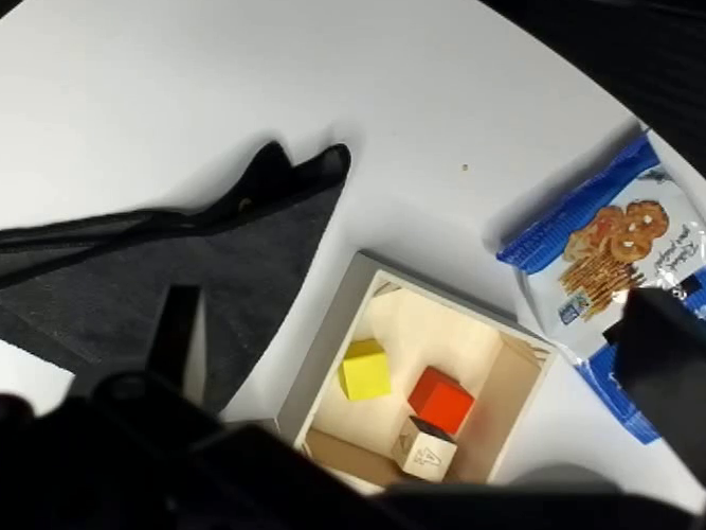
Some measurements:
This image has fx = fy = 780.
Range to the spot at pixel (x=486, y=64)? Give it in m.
The camera is 0.530 m from the spot at pixel (x=486, y=64).
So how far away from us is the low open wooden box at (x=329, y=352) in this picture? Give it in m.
Estimated at 0.504 m.
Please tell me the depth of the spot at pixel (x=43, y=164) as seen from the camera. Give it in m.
Roughly 0.483 m from the viewpoint.
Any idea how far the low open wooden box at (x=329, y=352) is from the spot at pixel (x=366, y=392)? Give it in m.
Close to 0.044 m.
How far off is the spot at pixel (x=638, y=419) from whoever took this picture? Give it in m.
Roughly 0.572 m from the viewpoint.
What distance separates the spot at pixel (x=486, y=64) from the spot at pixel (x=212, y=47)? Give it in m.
Just about 0.184 m.
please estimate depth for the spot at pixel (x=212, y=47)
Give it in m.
I'd estimate 0.491 m.
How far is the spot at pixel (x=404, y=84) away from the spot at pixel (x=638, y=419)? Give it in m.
Straight line: 0.283 m.
